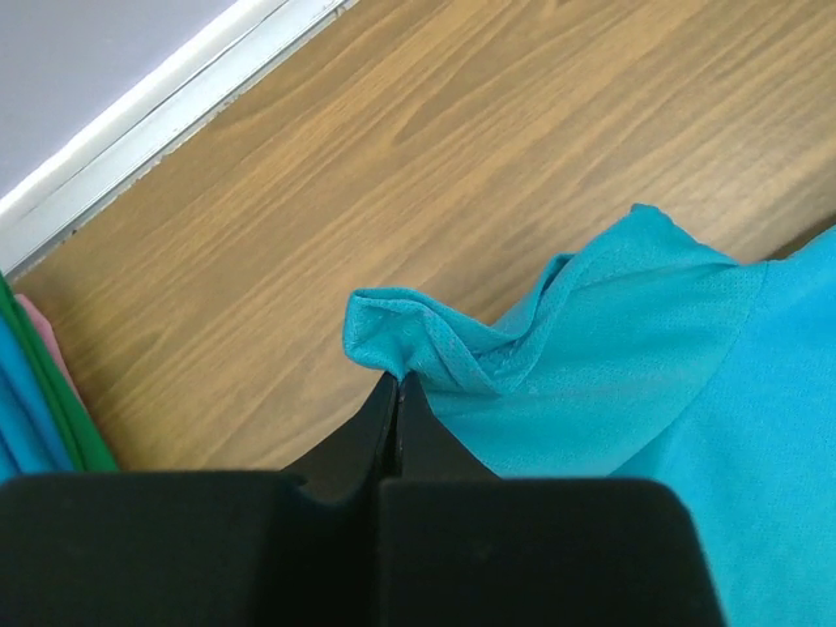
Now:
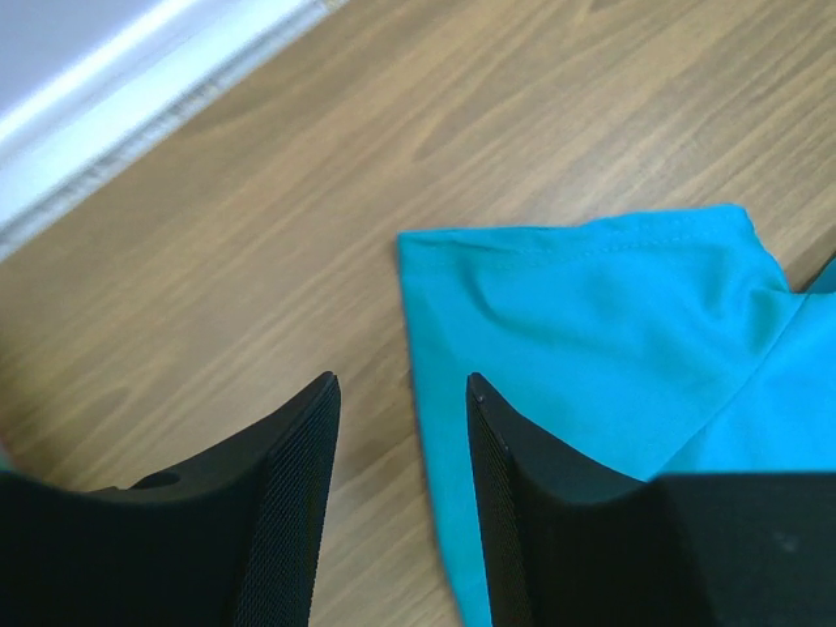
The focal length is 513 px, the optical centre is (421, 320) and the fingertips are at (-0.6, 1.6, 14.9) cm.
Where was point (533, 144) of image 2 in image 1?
[499, 125]
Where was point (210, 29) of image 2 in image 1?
[241, 46]
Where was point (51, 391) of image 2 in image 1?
[106, 332]
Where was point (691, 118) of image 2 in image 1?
[654, 94]
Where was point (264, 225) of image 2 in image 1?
[269, 200]
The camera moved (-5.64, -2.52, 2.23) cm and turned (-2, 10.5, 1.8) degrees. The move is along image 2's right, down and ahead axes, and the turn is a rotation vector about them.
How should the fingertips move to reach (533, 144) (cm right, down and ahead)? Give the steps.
In image 1: (499, 125)
Lens distortion: small
Without the rotation = (499, 125) rotated by (2, -10.5, -1.8) degrees = (398, 105)
Disparity in x = 398 − 533 = -135 px
Pixels from centre = 398 − 421 = -23 px
Depth = (focal length × move right − pixels from centre × move ahead) ÷ disparity = (513 × (-5.64) − (-23) × 2.23) ÷ (-135) = (-2893.32 − (-51.29)) ÷ (-135) = -2842.03 ÷ (-135) = 21.1 cm
Right of the camera = (x − centre x) × depth ÷ focal length = (533 − 421) × 21.1 ÷ 513 = 4.6 cm
Down from the camera = (y − centre y) × depth ÷ focal length = (144 − 320) × 21.1 ÷ 513 = -7.2 cm
Offset = (right, down, depth) − fingertips = (4.6, -7.2, 21.1) − (-0.6, 1.6, 14.9) = (5.2, -8.8, 6.2) cm
Between the fingers? no
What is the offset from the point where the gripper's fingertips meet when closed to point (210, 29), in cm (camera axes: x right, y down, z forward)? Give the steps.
In image 1: (241, 46)
Lens distortion: small
Without the rotation = (241, 46) rotated by (2, -10.5, -1.8) degrees = (111, 4)
Disparity in x = 111 − 210 = -99 px
Pixels from centre = 111 − 421 = -310 px
Depth = (focal length × move right − pixels from centre × move ahead) ÷ disparity = (513 × (-5.64) − (-310) × 2.23) ÷ (-99) = (-2893.32 − (-691.3)) ÷ (-99) = -2202.02 ÷ (-99) = 22.2 cm
Right of the camera ≈ -9.3 cm
Down from the camera ≈ -12.8 cm
Offset = (right, down, depth) − fingertips = (-9.3, -12.8, 22.2) − (-0.6, 1.6, 14.9) = (-8.7, -14.4, 7.3) cm
Between the fingers? no
